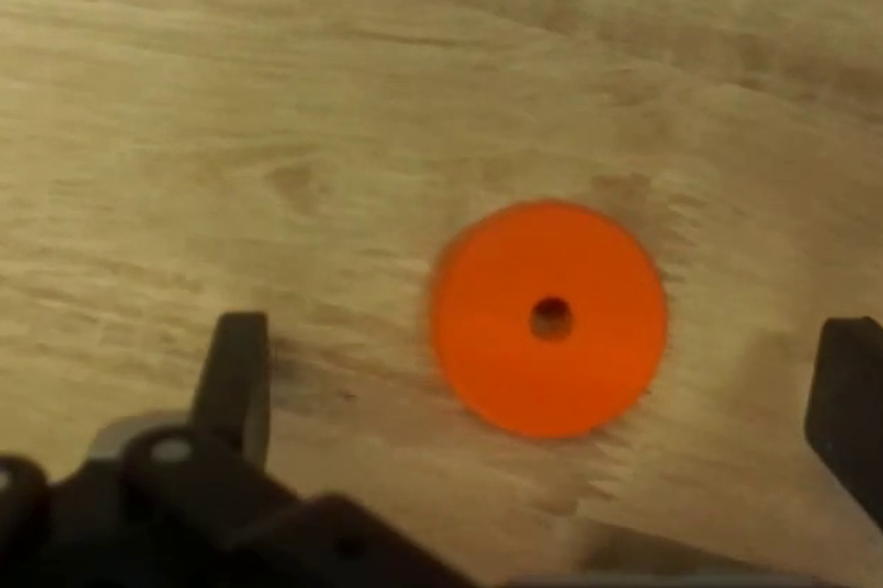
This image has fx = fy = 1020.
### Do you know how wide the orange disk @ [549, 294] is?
Probably around 3.7 cm.

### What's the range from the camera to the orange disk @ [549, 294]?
16.0 cm or so.

